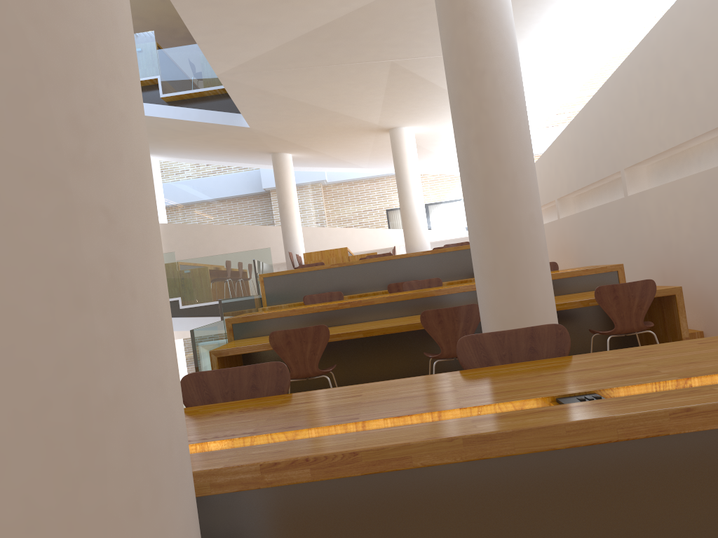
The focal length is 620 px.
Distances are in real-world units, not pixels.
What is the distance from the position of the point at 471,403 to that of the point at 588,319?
3735mm

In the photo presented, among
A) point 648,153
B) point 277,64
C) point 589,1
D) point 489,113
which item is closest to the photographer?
point 489,113

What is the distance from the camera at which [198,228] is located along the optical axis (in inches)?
588

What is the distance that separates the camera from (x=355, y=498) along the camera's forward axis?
1.19 meters

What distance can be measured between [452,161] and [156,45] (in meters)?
6.53

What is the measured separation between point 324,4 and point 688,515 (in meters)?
5.23

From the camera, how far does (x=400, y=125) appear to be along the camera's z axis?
10484 mm

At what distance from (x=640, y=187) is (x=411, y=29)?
272 cm

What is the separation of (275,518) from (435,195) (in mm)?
14156

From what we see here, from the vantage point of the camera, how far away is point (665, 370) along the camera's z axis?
151 centimetres

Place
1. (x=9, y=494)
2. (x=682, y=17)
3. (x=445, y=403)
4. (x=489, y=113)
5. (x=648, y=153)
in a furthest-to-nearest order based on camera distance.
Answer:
(x=648, y=153) > (x=682, y=17) > (x=489, y=113) > (x=445, y=403) > (x=9, y=494)

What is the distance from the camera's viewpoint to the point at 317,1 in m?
5.40

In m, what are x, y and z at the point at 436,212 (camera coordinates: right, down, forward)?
(1.87, -1.36, 15.01)

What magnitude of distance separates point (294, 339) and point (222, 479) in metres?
2.76

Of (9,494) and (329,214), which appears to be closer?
(9,494)

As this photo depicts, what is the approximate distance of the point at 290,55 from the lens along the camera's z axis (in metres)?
6.75

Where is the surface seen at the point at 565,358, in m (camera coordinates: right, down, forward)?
(0.63, 0.27, 1.89)

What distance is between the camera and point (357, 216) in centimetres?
1506

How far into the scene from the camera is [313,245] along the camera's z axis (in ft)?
48.7

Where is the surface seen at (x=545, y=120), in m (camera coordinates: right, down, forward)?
(2.56, -2.03, 8.50)

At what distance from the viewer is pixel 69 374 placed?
797mm

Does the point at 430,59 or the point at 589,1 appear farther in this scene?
the point at 430,59

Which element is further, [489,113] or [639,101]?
[639,101]
